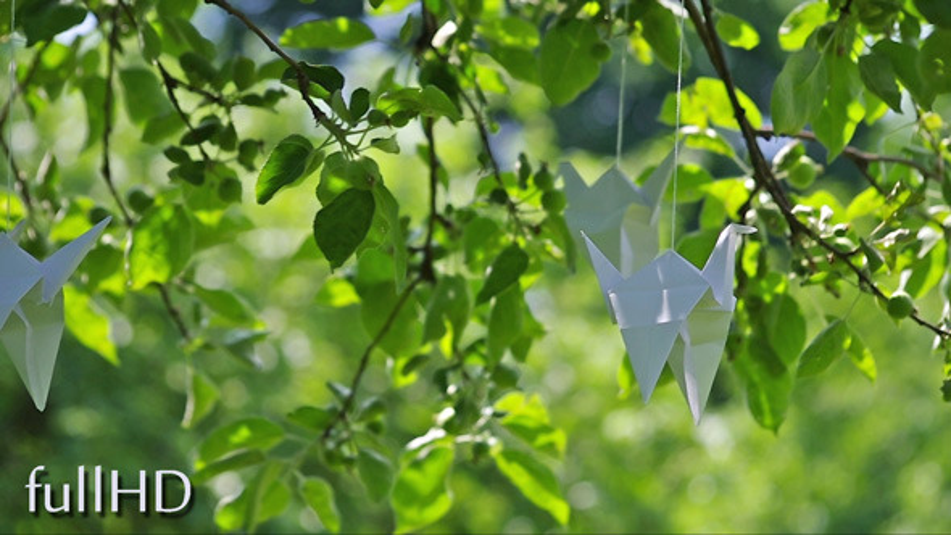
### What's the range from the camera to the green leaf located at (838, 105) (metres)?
~1.158 metres

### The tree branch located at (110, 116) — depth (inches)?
~54.5 inches

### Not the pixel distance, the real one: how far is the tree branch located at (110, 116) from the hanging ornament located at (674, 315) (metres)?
~0.560 metres

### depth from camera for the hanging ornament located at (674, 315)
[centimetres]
~95.1 centimetres

